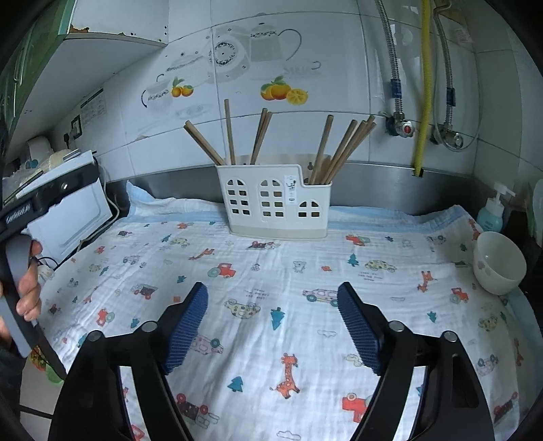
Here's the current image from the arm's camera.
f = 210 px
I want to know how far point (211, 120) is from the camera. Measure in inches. Around 16.9 inches.
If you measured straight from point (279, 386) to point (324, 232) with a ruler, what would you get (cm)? My estimate is 27.1 centimeters.
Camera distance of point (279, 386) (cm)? Estimated at 16.9 centimeters.
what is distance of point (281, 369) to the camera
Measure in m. Roughly 0.186 meters from the viewpoint.
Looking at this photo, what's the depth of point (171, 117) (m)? Estimated at 0.433 meters.
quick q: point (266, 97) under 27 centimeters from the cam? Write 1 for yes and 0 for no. 0
